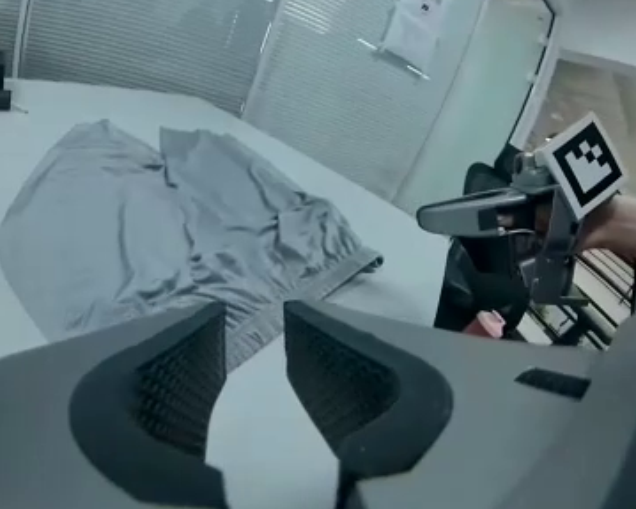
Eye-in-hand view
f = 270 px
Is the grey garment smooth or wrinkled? Wrinkled
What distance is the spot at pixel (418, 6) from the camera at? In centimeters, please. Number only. 96.4
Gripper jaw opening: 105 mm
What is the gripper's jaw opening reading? The gripper's jaw opening reads 105 mm.
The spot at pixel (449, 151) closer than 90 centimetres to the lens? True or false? false
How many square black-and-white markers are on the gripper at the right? One
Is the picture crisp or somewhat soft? The picture is somewhat soft, with fine details looking blurred.
